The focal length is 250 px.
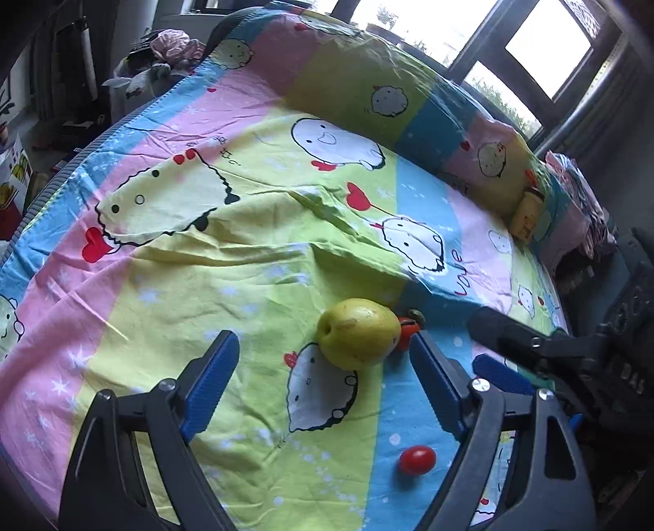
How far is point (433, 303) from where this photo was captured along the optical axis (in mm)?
242

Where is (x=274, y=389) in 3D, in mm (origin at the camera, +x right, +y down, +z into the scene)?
(-32, 74, 136)

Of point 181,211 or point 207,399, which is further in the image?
point 181,211

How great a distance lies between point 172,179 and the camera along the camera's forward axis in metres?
0.208

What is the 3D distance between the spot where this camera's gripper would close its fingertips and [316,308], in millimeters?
63

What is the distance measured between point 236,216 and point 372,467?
24.2 centimetres

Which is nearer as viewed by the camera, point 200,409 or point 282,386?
point 200,409

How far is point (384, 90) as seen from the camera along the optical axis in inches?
15.86

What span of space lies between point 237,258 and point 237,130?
0.189 meters

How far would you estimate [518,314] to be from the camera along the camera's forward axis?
12.96 inches

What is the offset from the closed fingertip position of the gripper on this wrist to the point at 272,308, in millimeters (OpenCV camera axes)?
(-38, -6, 40)

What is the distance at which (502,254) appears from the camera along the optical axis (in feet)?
1.294

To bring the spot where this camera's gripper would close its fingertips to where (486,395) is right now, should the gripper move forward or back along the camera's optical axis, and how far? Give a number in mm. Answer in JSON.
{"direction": "back", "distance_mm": 68}

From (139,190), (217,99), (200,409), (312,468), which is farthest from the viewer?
(217,99)

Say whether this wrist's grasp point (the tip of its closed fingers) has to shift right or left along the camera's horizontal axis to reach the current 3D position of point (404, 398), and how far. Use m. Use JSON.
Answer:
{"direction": "right", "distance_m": 0.068}

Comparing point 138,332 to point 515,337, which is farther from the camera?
point 138,332

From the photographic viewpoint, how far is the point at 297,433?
5.76 inches

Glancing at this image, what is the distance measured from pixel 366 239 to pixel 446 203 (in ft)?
0.800

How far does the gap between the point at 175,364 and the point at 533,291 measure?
600mm

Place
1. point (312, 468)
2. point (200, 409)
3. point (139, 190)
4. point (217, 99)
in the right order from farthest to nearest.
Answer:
point (217, 99), point (139, 190), point (312, 468), point (200, 409)

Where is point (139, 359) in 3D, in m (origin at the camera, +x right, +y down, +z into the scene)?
(-0.131, 0.064, 0.130)

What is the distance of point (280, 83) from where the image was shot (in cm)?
37.6

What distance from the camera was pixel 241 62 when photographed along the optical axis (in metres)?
0.338

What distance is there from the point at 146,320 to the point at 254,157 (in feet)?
0.741

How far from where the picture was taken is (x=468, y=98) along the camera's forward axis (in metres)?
0.434

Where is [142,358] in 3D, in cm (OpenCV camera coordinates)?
(-13.0, 6.4, 13.1)

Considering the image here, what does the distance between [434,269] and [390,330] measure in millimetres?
136
